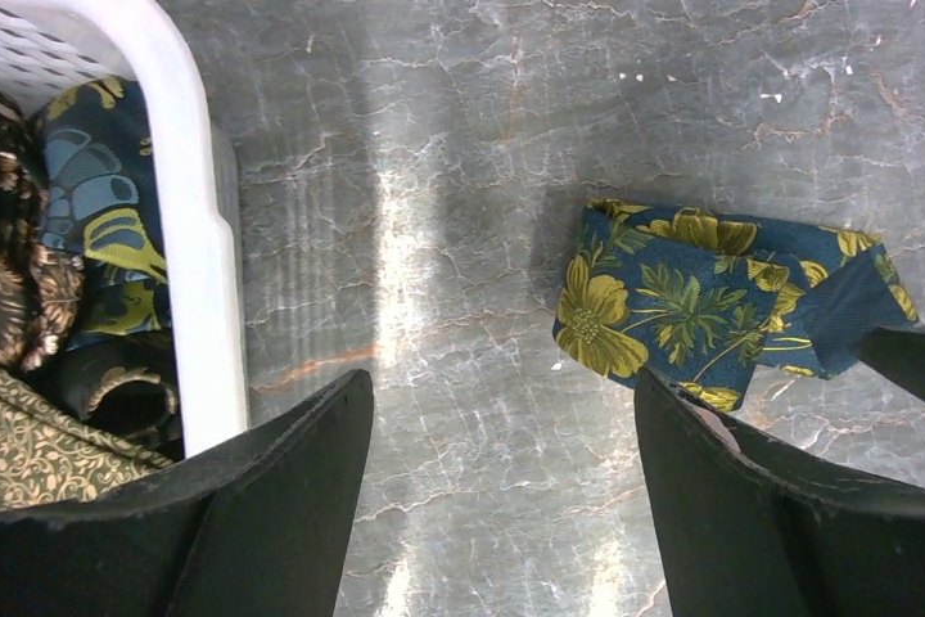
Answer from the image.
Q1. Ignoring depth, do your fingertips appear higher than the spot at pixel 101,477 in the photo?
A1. yes

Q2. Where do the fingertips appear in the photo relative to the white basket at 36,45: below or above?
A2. below

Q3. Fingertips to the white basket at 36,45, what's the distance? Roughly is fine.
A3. 164 mm

